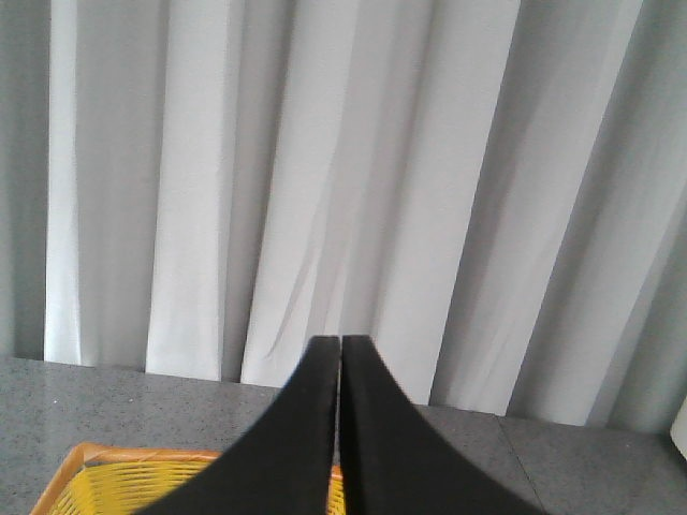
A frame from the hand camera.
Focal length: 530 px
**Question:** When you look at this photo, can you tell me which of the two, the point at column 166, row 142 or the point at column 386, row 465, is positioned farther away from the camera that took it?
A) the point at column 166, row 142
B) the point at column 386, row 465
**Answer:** A

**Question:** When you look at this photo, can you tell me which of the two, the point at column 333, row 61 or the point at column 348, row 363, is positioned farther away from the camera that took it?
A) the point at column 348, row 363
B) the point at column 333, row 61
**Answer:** B

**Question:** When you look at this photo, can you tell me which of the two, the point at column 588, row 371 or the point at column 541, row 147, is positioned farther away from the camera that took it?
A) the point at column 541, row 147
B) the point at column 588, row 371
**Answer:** B

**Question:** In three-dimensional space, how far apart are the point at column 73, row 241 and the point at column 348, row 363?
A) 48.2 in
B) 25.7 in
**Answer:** B

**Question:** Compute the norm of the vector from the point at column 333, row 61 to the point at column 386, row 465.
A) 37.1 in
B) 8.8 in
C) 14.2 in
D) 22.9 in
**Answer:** D

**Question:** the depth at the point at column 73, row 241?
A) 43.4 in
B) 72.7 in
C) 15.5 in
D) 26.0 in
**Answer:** D

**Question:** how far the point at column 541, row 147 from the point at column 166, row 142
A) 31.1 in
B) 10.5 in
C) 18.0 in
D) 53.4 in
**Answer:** C

